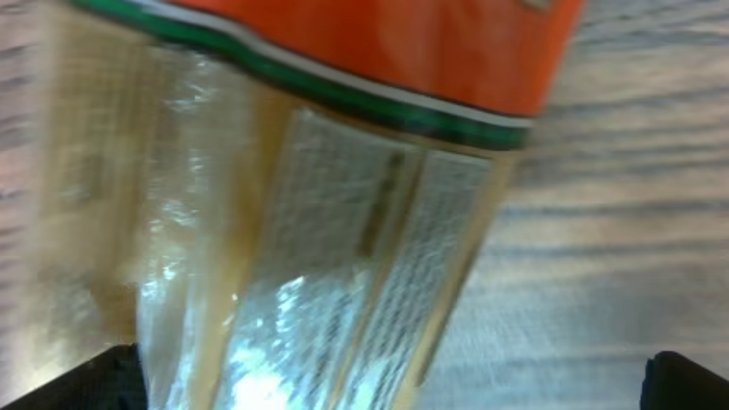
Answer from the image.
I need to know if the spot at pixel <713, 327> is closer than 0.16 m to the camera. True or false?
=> True.
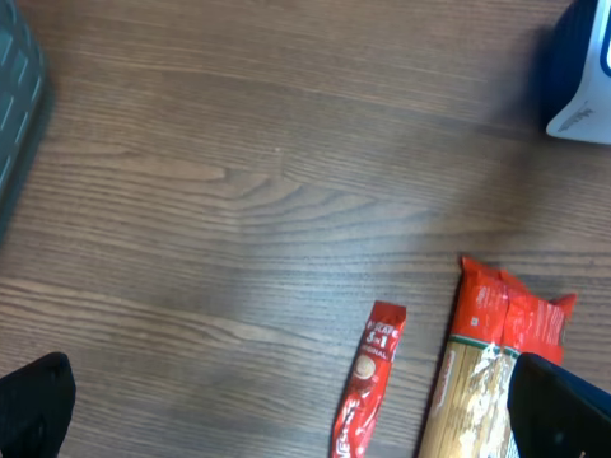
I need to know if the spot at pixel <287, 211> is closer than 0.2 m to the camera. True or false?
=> False.
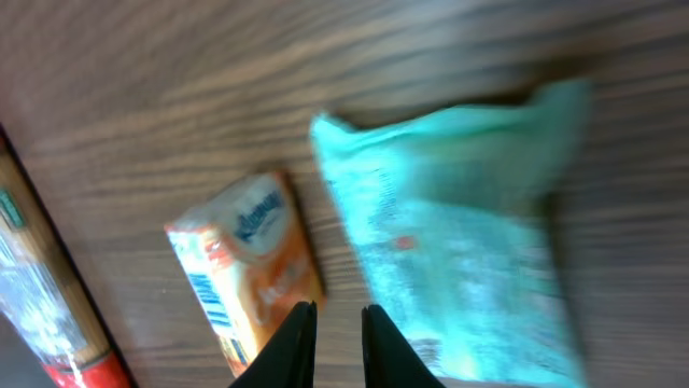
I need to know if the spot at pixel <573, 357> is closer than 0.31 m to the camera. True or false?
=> True.
